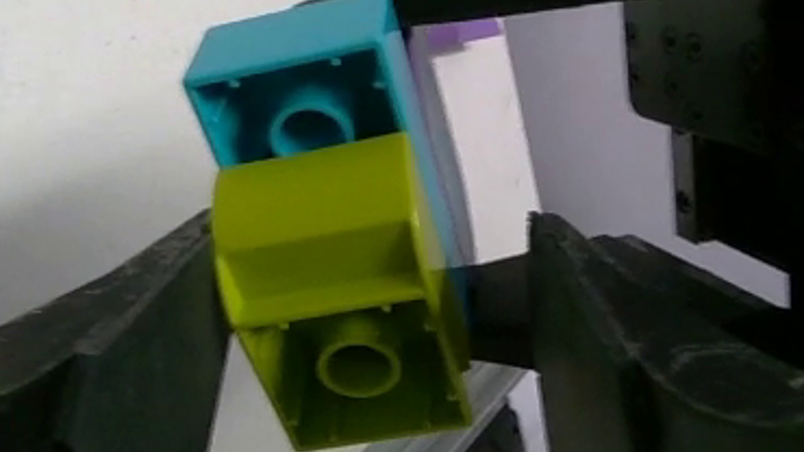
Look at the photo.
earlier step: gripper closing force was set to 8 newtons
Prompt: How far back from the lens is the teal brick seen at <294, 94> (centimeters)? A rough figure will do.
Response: 14 cm

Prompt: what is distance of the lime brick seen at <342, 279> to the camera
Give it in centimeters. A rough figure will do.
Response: 13 cm

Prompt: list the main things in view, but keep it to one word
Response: bricks

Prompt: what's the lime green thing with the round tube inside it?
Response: it looks like a toy building brick.

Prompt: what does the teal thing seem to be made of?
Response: shiny plastic

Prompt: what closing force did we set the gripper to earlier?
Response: 8 newtons

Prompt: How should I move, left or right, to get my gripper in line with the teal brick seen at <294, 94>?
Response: left

